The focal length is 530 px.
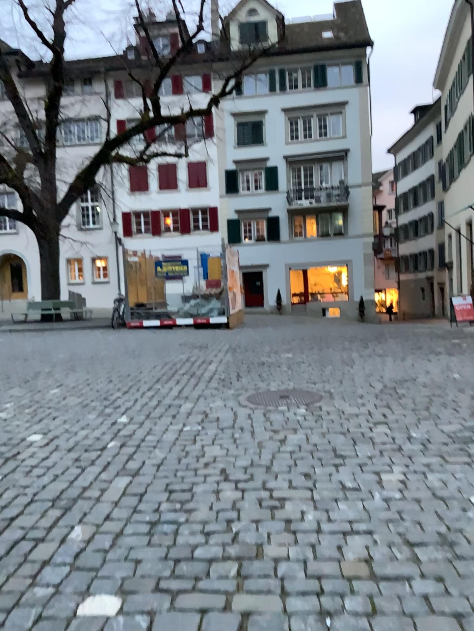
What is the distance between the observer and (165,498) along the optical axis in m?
3.12

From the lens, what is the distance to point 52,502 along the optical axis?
310cm

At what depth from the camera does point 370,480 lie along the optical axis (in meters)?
3.26

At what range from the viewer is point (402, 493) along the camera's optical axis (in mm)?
3068

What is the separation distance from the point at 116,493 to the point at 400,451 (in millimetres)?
1969

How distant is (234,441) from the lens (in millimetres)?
4145

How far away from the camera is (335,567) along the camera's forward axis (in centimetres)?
233

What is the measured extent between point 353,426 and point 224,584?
239 cm

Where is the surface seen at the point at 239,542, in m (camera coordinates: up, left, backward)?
(-1.14, -0.02, -2.58)

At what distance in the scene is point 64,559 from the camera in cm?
248

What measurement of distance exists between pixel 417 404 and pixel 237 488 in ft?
7.79

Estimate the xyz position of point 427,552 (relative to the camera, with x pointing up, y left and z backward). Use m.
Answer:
(-1.13, -0.88, -2.44)

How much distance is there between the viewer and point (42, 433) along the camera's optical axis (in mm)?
4434

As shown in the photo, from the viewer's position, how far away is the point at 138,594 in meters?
2.16

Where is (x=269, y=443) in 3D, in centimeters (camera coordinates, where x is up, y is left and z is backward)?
(-103, -25, -404)
